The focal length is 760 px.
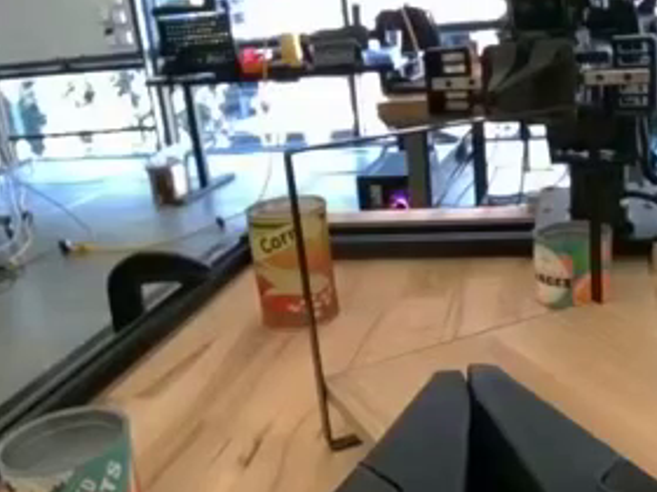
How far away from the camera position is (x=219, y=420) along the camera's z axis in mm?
504

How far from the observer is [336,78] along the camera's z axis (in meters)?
4.78

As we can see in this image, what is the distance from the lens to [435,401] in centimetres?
9.1

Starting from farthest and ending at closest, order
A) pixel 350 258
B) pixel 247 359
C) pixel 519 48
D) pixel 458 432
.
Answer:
1. pixel 350 258
2. pixel 247 359
3. pixel 519 48
4. pixel 458 432

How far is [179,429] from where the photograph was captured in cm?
50.1

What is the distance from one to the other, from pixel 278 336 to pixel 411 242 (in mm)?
216

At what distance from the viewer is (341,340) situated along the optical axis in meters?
0.60

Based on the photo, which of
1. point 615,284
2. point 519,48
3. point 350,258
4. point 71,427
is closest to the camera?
point 71,427

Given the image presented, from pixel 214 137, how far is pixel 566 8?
4.65 meters

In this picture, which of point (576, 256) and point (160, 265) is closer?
point (576, 256)

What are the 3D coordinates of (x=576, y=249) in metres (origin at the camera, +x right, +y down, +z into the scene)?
(0.201, 0.003, 0.601)

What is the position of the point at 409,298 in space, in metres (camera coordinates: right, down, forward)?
(0.073, 0.047, 0.672)

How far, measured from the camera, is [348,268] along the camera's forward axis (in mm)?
771

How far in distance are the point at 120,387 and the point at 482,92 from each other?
34.8cm

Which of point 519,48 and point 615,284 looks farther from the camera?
point 615,284

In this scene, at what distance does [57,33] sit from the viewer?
4660mm

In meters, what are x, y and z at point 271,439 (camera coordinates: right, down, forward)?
(-0.035, 0.121, 0.475)

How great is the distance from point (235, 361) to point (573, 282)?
0.28m

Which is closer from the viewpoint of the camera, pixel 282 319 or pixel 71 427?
pixel 71 427

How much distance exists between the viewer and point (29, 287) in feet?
12.10

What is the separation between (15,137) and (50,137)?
21.8 centimetres

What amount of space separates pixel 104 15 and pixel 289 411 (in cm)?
450.1

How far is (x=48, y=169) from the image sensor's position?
17.552 feet
